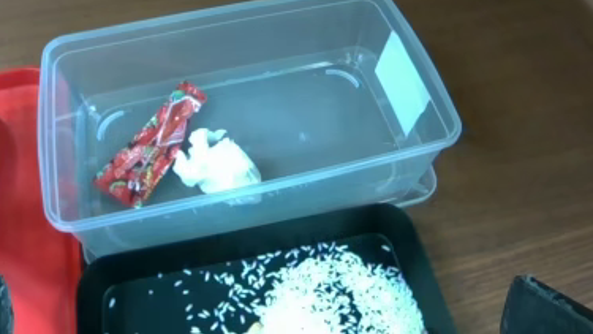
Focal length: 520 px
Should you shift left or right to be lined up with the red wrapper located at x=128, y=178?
left
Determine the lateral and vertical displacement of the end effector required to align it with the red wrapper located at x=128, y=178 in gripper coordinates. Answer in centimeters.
left by 11.6 cm and down by 17.3 cm
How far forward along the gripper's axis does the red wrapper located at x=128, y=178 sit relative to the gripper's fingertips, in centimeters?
approximately 31.9 cm
